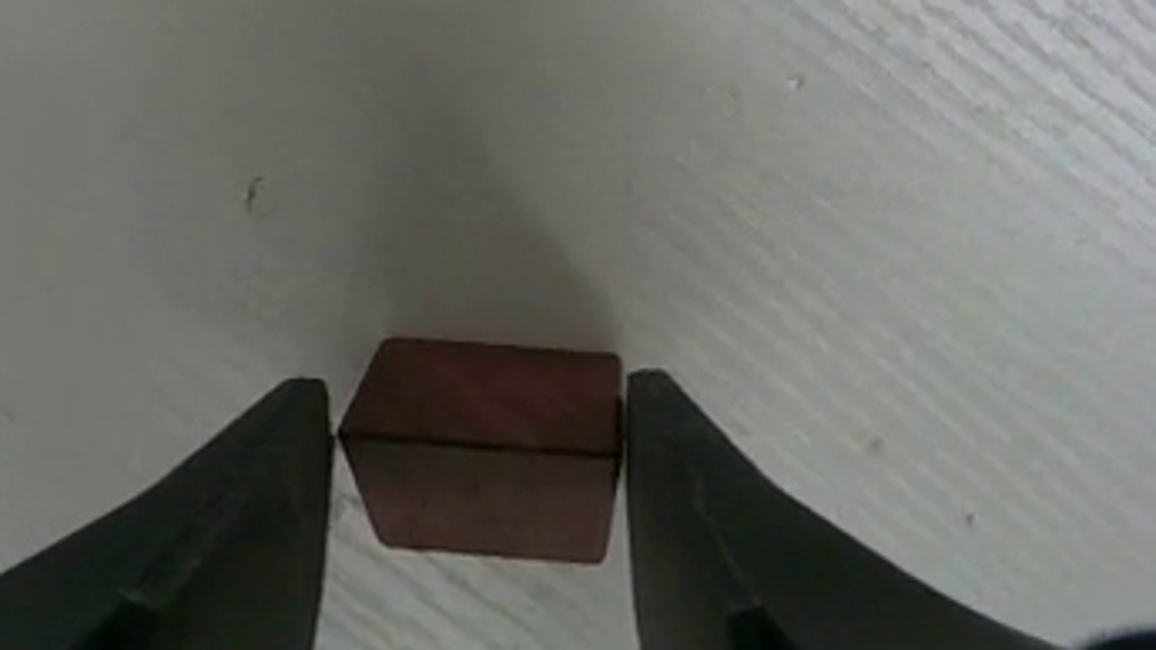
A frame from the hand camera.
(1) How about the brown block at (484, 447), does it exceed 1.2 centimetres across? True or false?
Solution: true
